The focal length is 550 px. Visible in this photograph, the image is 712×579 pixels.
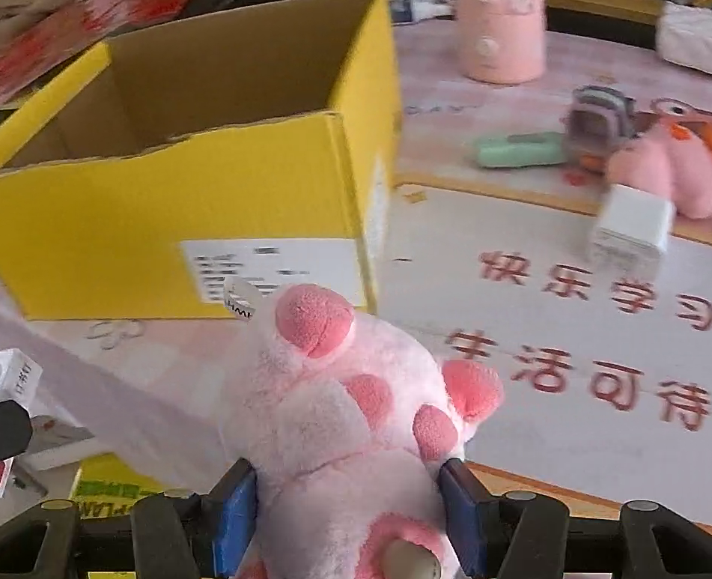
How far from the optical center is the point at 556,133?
0.366m

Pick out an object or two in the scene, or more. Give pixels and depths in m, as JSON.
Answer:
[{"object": "table", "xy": [628, 364], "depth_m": 0.248}]

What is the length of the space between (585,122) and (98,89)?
374 millimetres

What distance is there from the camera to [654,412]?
22.7 cm

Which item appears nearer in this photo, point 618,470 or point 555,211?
point 618,470

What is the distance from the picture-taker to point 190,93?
17.42 inches

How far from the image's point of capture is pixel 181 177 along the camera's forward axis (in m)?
0.242

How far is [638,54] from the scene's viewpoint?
20.91 inches

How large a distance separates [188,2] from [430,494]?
0.823m

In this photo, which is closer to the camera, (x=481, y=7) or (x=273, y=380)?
(x=273, y=380)

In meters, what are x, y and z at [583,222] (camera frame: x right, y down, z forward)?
(0.142, -0.044, 0.329)

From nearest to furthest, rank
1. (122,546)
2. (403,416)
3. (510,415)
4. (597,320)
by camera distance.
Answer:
(122,546) → (403,416) → (510,415) → (597,320)

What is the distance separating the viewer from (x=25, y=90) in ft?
2.373

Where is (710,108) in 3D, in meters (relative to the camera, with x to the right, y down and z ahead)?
(0.333, -0.177, 0.431)

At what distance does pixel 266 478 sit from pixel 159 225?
17.9cm

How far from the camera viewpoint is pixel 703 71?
1.607ft

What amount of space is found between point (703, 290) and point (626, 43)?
0.437 metres

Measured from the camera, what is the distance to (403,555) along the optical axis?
0.359ft
